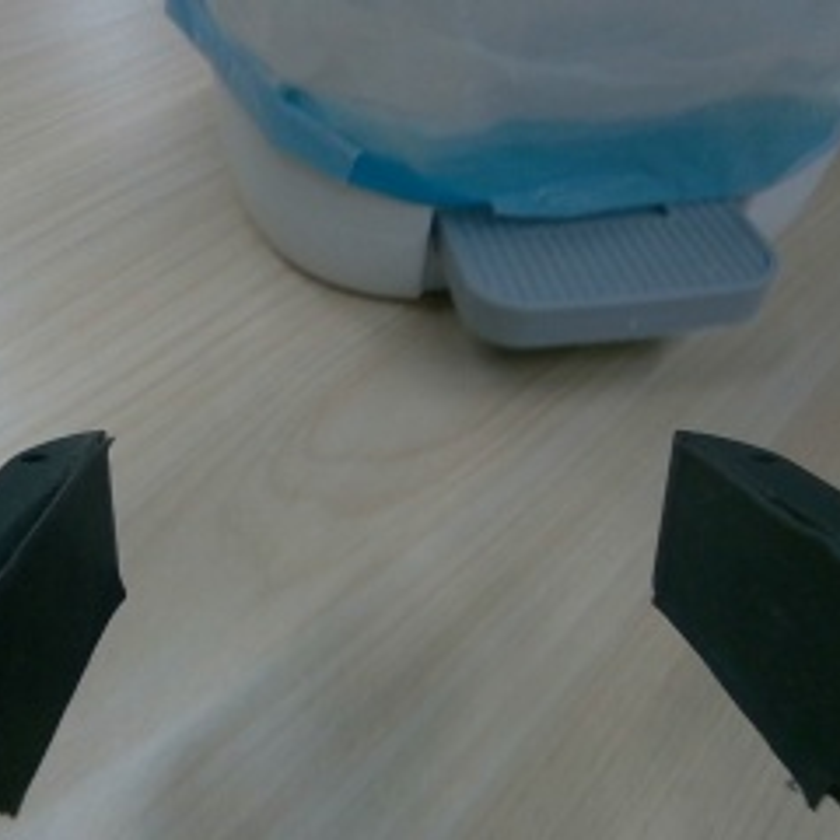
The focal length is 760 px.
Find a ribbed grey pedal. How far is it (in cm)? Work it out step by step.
Pixel: (656, 271)
Endpoints: (447, 282), (776, 268)
Apparent span = √((776 − 447)² + (282 − 268)²) = 329 px
Actual span ≈ 7.2 cm
Distance from the camera = focal length × actual span ÷ apparent span = 760 × 7.2 ÷ 329 = 16.6 cm
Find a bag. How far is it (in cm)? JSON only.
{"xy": [551, 110], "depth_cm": 16.1}
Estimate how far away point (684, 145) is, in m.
0.171
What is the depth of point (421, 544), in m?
0.158
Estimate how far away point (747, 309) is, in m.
0.169
